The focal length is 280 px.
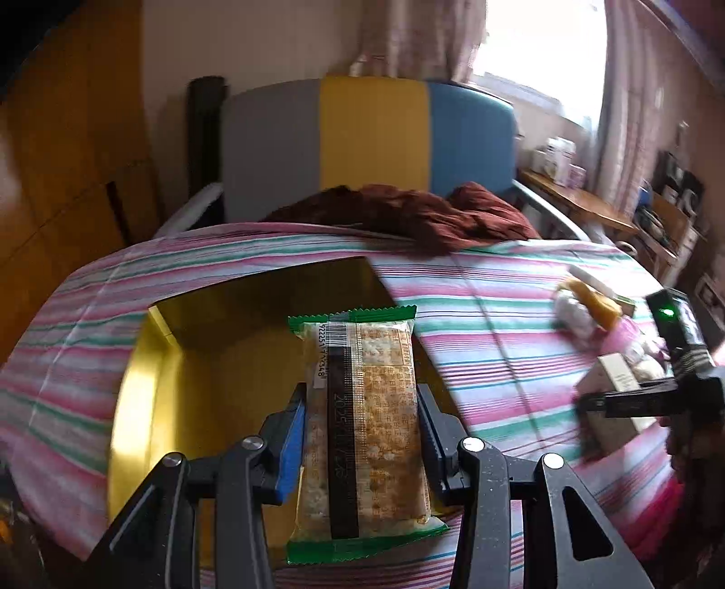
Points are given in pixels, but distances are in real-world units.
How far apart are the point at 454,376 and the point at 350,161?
0.849 meters

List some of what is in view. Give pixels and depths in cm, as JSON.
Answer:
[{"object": "green-edged cracker packet", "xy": [363, 363], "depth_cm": 11.4}, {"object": "brown cloth", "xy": [408, 218], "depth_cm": 42.2}, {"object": "open gold box", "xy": [181, 385], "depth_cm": 25.0}]

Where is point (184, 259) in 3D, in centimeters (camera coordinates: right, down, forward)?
(-32.9, -10.7, 43.6)

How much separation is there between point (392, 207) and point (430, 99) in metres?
0.712

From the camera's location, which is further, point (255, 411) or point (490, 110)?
point (490, 110)

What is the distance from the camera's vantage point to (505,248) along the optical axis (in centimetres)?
45.8

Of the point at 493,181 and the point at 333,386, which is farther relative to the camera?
the point at 493,181

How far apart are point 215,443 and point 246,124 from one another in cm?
101.7

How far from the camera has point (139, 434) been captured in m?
0.186

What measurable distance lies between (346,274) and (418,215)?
176 millimetres

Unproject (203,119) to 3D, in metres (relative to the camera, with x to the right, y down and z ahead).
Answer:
(-0.624, -0.782, 0.759)

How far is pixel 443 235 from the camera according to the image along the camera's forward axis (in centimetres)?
40.0

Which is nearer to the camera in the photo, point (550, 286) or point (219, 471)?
point (219, 471)

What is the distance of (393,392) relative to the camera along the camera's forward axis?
10.7 centimetres

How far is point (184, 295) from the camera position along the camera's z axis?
0.283m

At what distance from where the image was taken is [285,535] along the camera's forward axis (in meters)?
0.157

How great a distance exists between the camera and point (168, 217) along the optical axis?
116.6 centimetres

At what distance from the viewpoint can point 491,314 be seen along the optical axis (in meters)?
0.337
